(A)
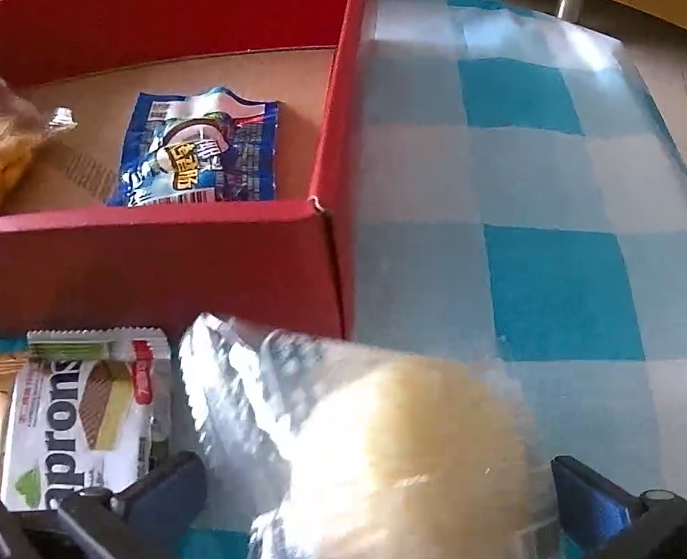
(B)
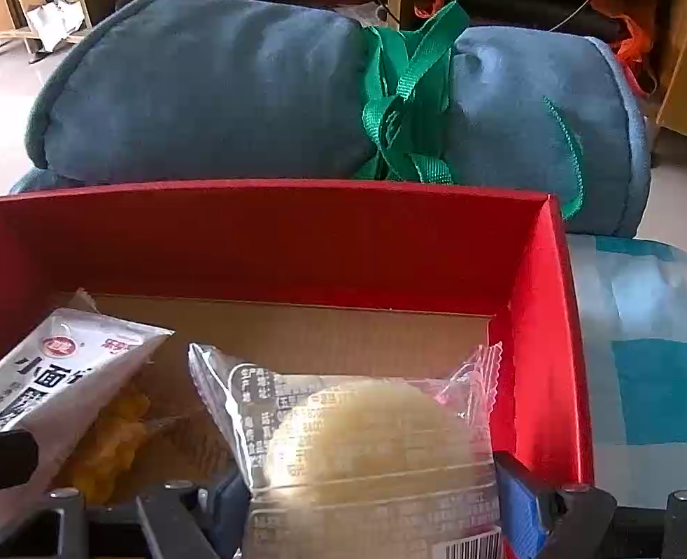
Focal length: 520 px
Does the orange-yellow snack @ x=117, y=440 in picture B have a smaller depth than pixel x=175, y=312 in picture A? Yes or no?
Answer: no
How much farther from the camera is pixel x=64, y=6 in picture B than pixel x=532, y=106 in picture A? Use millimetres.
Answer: 730 millimetres
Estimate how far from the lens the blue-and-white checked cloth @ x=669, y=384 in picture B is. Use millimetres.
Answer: 206 millimetres
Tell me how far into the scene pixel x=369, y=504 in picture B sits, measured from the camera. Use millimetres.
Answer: 104 millimetres
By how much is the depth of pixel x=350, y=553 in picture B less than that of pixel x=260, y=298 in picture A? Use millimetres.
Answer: 38 millimetres
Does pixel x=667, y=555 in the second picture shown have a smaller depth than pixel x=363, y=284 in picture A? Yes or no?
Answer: yes
